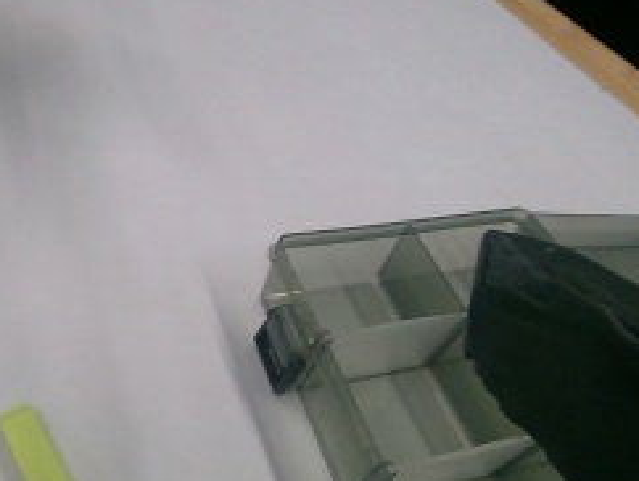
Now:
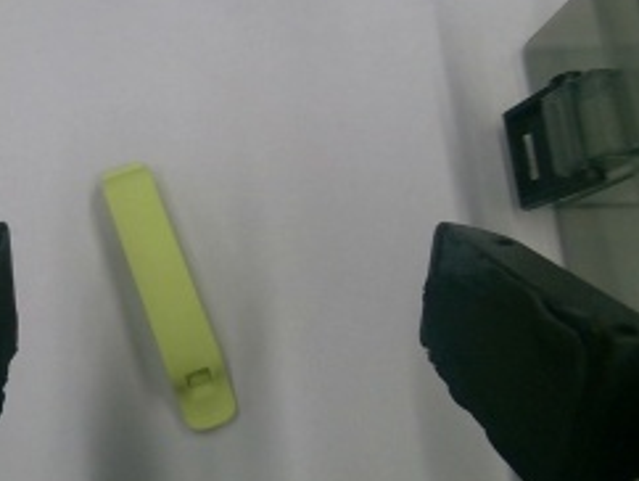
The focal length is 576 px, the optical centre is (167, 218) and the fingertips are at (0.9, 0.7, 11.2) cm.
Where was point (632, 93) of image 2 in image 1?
[300, 316]
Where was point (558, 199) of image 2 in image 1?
[291, 385]
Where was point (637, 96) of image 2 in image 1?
[303, 318]
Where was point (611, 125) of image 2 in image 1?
[297, 334]
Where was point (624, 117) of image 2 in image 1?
[301, 329]
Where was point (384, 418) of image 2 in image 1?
out of view
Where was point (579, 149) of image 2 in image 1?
[287, 349]
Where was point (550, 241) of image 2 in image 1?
[302, 417]
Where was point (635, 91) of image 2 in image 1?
[301, 315]
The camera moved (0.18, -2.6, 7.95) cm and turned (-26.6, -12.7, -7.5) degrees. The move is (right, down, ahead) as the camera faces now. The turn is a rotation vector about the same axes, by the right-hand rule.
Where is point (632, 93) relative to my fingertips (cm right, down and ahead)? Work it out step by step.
Match in image 1: (300, 316)
Lens distortion: small
Without the rotation = (300, 316) rotated by (26.6, 12.7, 7.5) degrees = (454, 67)
Disparity in x = 454 - 632 = -178 px
Pixels from centre = 454 - 167 = 287 px
Depth = (focal length * move right - pixels from centre * move ahead) / disparity = (576 * 0.18 - 287 * 7.95) / (-178) = (103.68 - 2281.65) / (-178) = -2177.97 / (-178) = 12.2 cm
Right of the camera: about 10.0 cm
Down from the camera: about -2.7 cm
Offset = (right, down, depth) - fingertips = (10.0, -2.7, 12.2) - (0.9, 0.7, 11.2) = (9.1, -3.4, 1.0) cm
Is that point where the fingertips would close? no
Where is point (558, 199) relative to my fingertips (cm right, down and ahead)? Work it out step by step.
Match in image 1: (291, 385)
Lens distortion: small
Without the rotation = (291, 385) rotated by (26.6, 12.7, 7.5) degrees = (423, 138)
Disparity in x = 423 - 558 = -135 px
Pixels from centre = 423 - 167 = 256 px
Depth = (focal length * move right - pixels from centre * move ahead) / disparity = (576 * 0.18 - 256 * 7.95) / (-135) = (103.68 - 2035.2) / (-135) = -1931.52 / (-135) = 14.3 cm
Right of the camera = (x - centre x) * depth / focal length = (558 - 167) * 14.3 / 576 = 9.7 cm
Down from the camera = (y - centre y) * depth / focal length = (199 - 218) * 14.3 / 576 = -0.5 cm
Offset = (right, down, depth) - fingertips = (9.7, -0.5, 14.3) - (0.9, 0.7, 11.2) = (8.8, -1.2, 3.1) cm
Is that point where the fingertips would close? no
